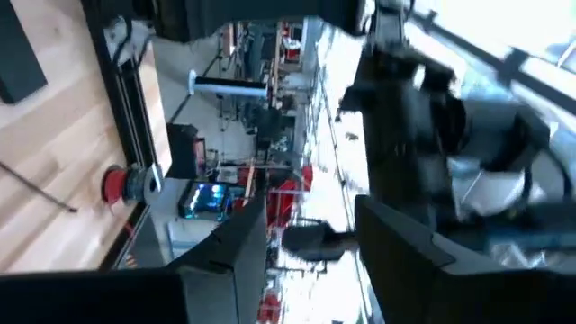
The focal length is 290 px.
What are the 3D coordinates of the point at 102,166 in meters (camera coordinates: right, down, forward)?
(-0.289, 0.010, 0.452)

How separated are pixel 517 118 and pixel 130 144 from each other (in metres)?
0.55

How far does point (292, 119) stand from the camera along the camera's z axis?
4.90 meters

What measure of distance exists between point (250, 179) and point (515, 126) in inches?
163.36

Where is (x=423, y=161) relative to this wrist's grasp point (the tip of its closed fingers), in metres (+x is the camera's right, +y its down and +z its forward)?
(0.085, -0.018, 0.092)

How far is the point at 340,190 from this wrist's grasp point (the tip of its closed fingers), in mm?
4318

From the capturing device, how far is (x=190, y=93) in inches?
137.48

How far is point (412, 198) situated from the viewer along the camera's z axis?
189mm

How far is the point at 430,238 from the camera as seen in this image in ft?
0.23

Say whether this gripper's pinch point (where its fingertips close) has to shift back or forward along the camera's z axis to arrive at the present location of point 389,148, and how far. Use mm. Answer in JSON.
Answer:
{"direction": "forward", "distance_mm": 104}

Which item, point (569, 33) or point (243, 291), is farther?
point (569, 33)

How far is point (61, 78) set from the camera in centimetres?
34.9

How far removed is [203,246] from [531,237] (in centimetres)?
19.9

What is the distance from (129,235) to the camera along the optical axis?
537 millimetres

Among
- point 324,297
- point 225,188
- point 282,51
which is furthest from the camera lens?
point 282,51

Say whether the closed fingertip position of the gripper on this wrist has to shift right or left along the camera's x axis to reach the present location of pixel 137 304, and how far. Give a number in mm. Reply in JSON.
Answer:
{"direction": "left", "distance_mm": 29}

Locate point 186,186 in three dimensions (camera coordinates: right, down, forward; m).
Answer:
(-1.305, 0.343, 3.804)

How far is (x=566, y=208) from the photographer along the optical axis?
168 mm

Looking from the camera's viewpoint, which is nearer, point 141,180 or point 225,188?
point 141,180

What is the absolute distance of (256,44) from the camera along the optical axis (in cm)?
478.2

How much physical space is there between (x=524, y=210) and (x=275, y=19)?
39.2 centimetres

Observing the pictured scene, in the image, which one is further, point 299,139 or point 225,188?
point 299,139

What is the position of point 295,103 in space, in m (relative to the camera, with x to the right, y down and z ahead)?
(0.157, -0.960, 4.854)

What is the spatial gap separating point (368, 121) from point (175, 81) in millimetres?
3077

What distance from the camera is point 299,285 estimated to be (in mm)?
3713

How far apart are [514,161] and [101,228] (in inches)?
21.58

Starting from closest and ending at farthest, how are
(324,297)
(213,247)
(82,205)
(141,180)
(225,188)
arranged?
(213,247) → (82,205) → (141,180) → (324,297) → (225,188)
